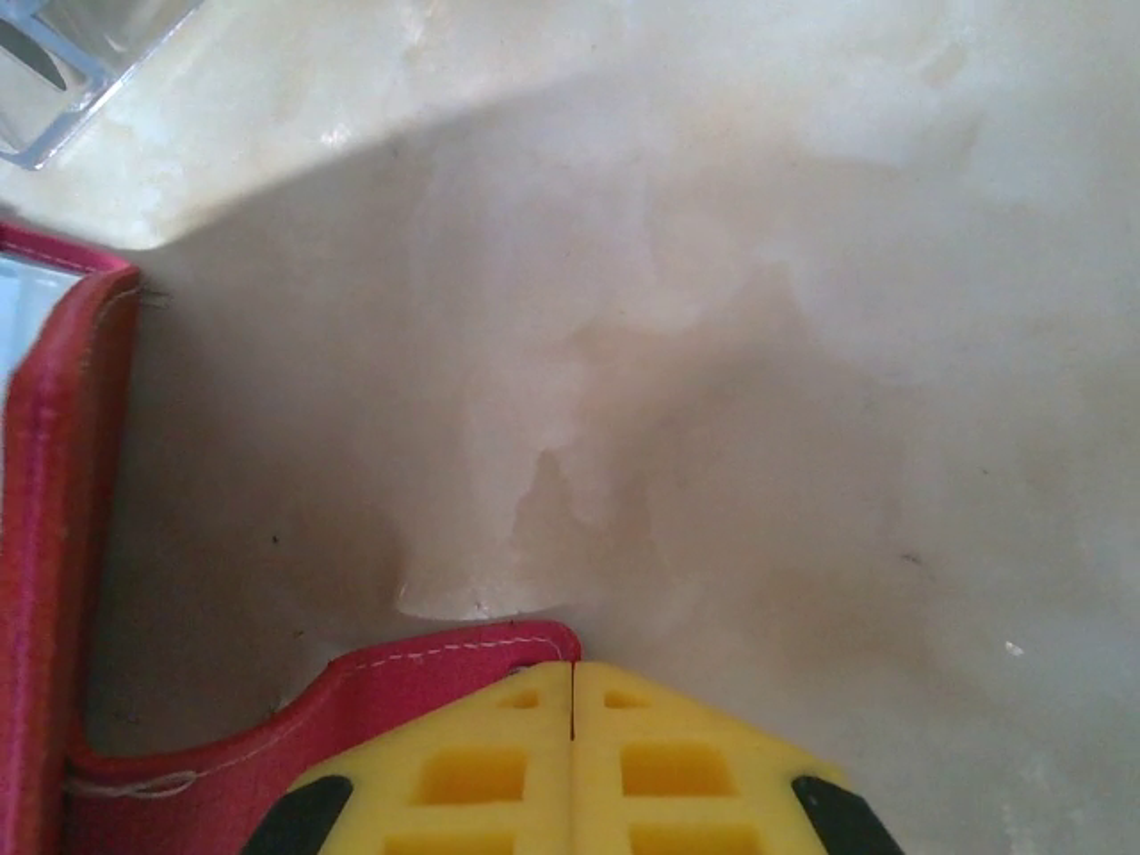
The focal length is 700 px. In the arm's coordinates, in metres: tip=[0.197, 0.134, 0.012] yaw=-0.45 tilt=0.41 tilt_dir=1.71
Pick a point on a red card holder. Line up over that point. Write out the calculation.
Red card holder: pixel (65, 405)
Going straight down, the gripper lands at: (583, 682)
Offset right in the image: about -0.056 m
Offset up in the image: about 0.040 m
Image right, in the arm's axes = (cos(yaw), sin(yaw)) = (cos(-0.45), sin(-0.45)) = (0.900, -0.435)
Image up, in the arm's axes = (-sin(yaw), cos(yaw)) = (0.435, 0.900)
Move = offset right * image right + offset up * image up = -0.056 * (0.900, -0.435) + 0.040 * (0.435, 0.900) = (-0.033, 0.060) m
Goal = tip + move = (0.197, 0.134) + (-0.033, 0.060) = (0.164, 0.194) m
Length of the move = sqrt((-0.033)^2 + 0.060^2) = 0.068 m
Lined up before the move (within 0.02 m)? 0.068 >= 0.02, so no
